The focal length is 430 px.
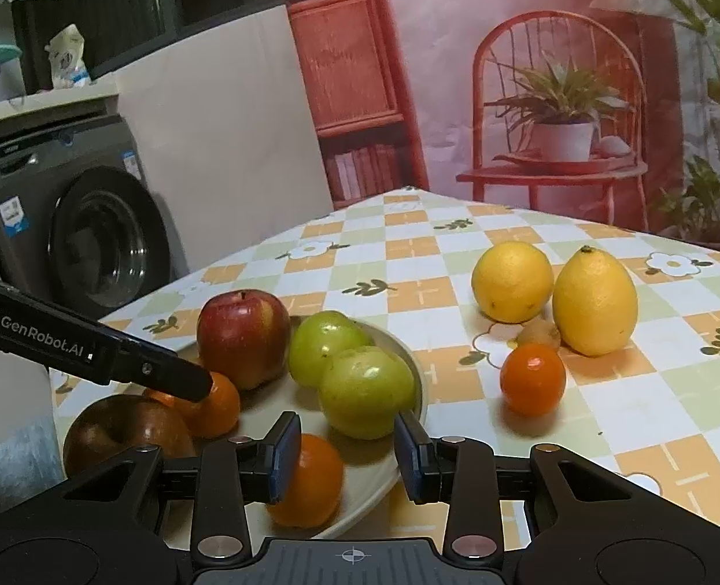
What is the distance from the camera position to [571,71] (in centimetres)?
72.8

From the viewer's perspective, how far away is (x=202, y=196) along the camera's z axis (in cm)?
124.7

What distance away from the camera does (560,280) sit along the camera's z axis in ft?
0.774

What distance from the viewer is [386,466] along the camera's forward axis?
0.185 metres

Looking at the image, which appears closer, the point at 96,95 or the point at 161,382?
the point at 161,382

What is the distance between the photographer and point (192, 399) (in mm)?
195

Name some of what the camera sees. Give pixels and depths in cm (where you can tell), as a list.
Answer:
- orange (310, 479): 14.7 cm
- plate (409, 361)

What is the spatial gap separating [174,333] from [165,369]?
20.8 centimetres

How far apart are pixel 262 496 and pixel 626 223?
3.318ft

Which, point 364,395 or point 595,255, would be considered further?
point 595,255

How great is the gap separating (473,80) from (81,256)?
1.109m

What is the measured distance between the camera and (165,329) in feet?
1.258

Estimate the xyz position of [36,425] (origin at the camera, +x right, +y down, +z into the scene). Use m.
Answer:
(-0.276, 0.109, 0.280)

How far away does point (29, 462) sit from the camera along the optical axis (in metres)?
0.238

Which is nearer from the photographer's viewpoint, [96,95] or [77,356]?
[77,356]

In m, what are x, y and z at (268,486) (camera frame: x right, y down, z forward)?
(-0.021, 0.044, 0.091)

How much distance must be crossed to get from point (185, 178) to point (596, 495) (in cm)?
135.1

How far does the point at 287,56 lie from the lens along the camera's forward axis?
1043mm
